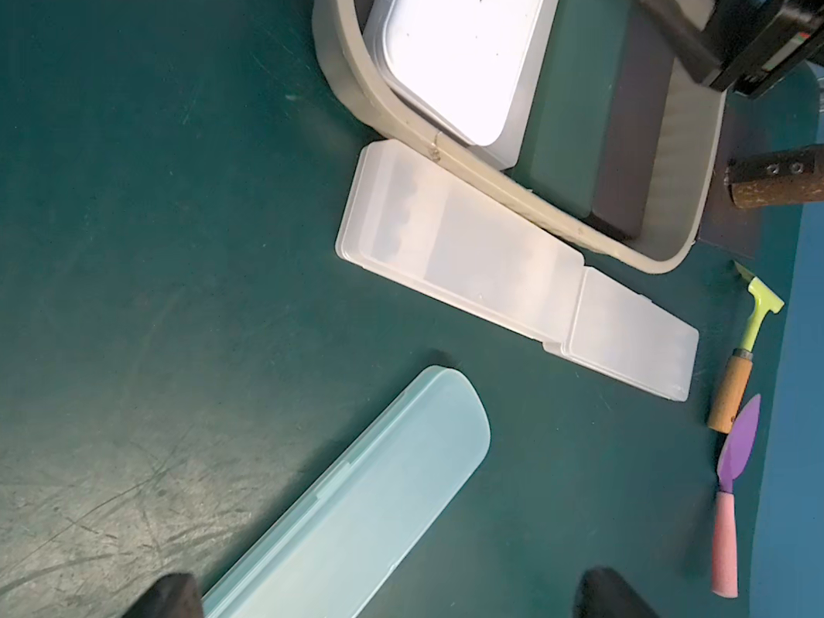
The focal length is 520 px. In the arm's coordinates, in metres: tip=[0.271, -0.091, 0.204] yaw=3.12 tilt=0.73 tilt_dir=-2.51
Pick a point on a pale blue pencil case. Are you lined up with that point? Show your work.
Pale blue pencil case: pixel (343, 527)
Where the gripper would land if lowered straight down: (168, 355)
Gap right in the picture ~ 0.090 m
Gap up in the picture ~ -0.103 m
Picture right, in the arm's axes = (cos(yaw), sin(yaw)) = (cos(3.12), sin(3.12)) = (-1.000, 0.022)
Picture up, in the arm's axes = (-sin(yaw), cos(yaw)) = (-0.022, -1.000)
Move = gap right * picture right + gap up * picture up = 0.090 * (-1.000, 0.022) + (-0.103) * (-0.022, -1.000) = (-0.088, 0.105) m
Goal = tip + move = (0.271, -0.091) + (-0.088, 0.105) = (0.183, 0.014) m
Distance to move = sqrt((-0.088)**2 + 0.105**2) = 0.137 m
Lined up (within 0.02 m)? 0.137 >= 0.02, so no
